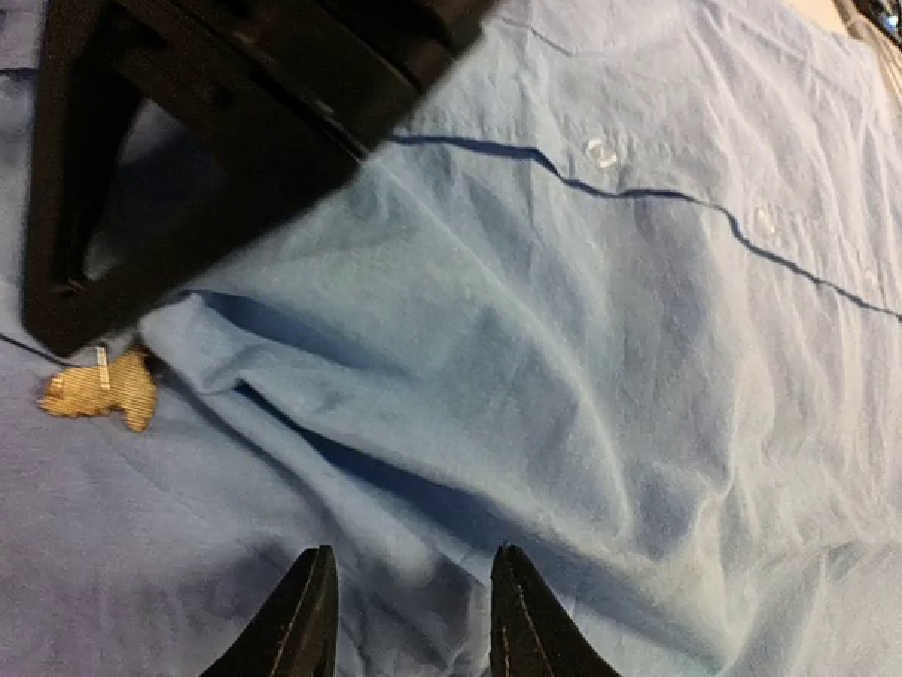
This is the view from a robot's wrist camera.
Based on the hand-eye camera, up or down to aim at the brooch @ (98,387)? up
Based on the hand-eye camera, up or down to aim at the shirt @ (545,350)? up
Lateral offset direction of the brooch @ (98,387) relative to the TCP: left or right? left
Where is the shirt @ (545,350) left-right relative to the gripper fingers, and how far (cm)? 3.3 cm to the right
